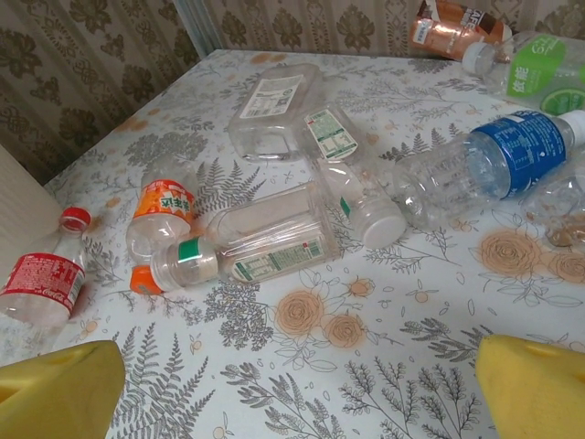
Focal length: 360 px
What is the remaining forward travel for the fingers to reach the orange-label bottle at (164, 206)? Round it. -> ~26 cm
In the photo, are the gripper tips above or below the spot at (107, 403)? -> Above
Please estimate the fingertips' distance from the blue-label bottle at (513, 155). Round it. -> ~25 cm
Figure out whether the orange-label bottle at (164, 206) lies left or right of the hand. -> Left
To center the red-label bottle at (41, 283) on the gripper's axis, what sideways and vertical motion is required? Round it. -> Left 24 cm, down 12 cm
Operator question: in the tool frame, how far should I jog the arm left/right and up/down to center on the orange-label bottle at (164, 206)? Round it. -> Left 13 cm, down 7 cm
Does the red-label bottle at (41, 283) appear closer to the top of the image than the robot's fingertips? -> Yep
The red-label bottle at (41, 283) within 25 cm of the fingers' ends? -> Nope
